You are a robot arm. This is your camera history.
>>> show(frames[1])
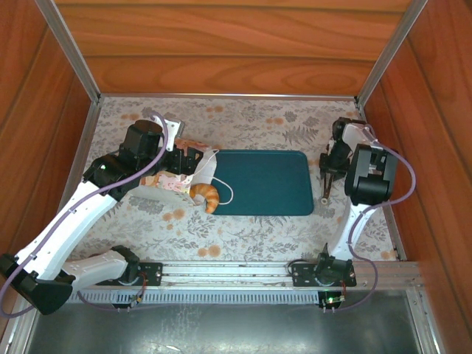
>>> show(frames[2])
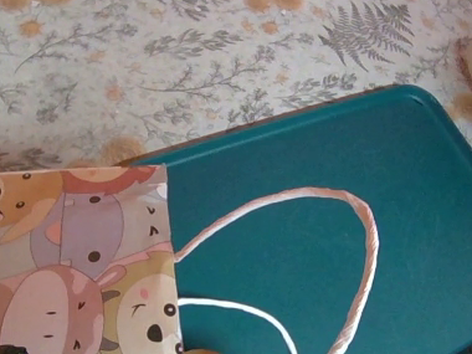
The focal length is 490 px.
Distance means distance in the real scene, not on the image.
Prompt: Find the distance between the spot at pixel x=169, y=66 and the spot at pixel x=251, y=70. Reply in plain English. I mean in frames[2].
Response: approx 86 millimeters

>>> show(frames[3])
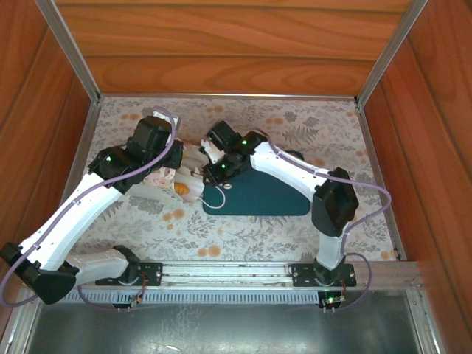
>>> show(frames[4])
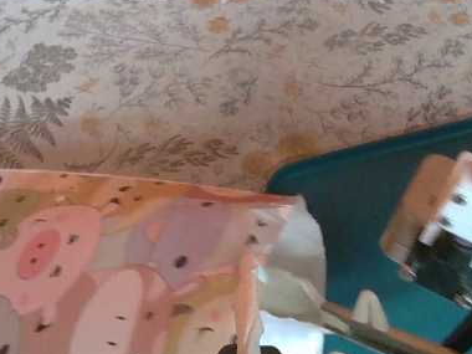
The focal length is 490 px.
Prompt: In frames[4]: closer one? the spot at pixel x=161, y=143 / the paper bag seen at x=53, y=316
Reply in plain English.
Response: The paper bag seen at x=53, y=316.

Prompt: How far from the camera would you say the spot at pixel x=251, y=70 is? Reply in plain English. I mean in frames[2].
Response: About 516 millimeters.

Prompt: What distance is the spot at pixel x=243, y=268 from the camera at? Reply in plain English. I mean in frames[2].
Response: Maybe 403 millimeters.

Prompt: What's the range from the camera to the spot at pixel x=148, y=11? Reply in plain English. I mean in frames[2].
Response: 519 millimeters from the camera.

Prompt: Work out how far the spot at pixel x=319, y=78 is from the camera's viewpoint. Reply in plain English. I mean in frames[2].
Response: Around 534 millimeters.

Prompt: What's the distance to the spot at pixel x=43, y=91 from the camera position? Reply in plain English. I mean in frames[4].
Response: Its depth is about 466 millimeters.

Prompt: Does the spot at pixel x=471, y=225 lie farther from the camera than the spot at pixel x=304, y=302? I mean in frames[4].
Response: no

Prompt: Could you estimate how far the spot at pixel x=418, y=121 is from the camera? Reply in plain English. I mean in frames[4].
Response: It's roughly 453 millimeters from the lens.

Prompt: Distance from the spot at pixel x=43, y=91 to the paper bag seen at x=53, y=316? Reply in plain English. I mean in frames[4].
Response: Straight line: 297 millimeters.

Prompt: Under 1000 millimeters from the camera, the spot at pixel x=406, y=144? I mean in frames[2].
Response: yes

